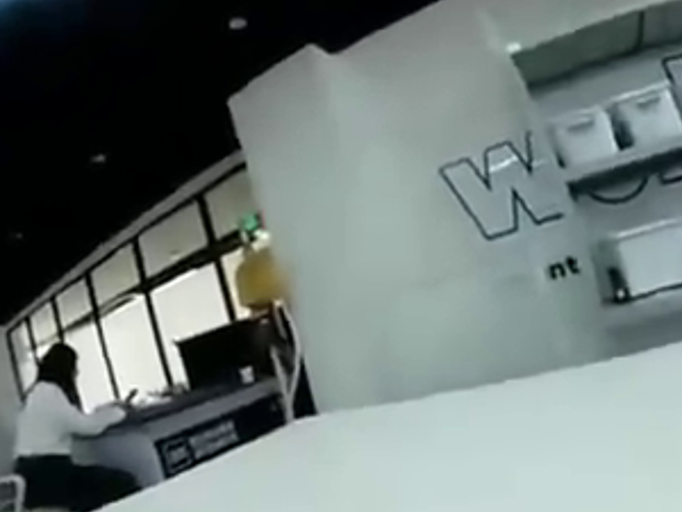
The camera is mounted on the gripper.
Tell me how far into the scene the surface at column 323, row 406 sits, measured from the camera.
2745 mm

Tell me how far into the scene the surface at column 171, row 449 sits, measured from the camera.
1976 mm

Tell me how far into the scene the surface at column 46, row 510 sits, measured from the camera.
1597 mm

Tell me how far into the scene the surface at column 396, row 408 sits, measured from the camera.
939 mm

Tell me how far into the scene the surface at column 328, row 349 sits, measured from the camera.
2752 mm

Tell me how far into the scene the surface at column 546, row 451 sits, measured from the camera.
451 mm

